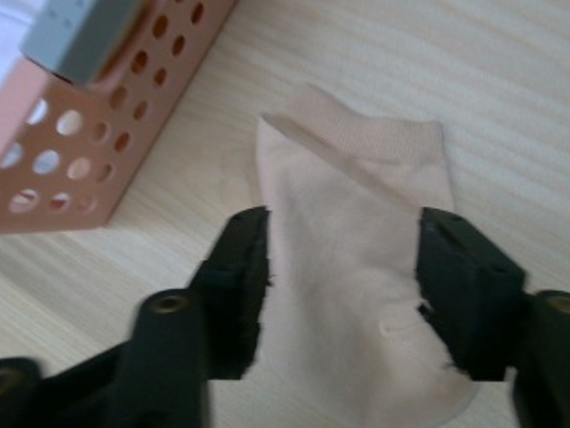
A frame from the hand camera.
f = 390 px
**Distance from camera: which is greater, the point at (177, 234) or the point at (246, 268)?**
the point at (177, 234)

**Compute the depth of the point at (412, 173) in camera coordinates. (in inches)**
6.3 in

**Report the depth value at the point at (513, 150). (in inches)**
6.0 in

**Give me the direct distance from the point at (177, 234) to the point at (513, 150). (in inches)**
5.9 in

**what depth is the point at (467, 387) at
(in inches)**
5.9 in

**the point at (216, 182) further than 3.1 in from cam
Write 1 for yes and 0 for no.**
1

